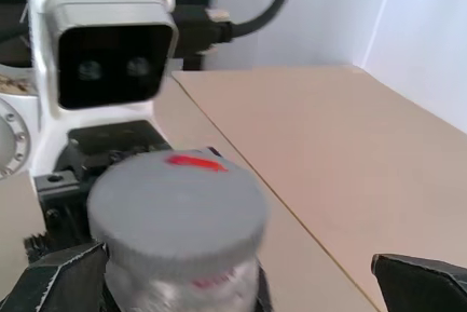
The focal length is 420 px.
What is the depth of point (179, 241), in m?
0.104
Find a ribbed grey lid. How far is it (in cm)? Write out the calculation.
Location: (178, 215)
Endpoints: (88, 215), (266, 215)
Size in pixels = 266 − 88 = 178 px
True size ≈ 4.8 cm
Depth = focal length × true size / size in pixels = 420 × 4.8 / 178 = 11.3 cm
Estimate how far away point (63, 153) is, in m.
0.168
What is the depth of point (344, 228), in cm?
44.1
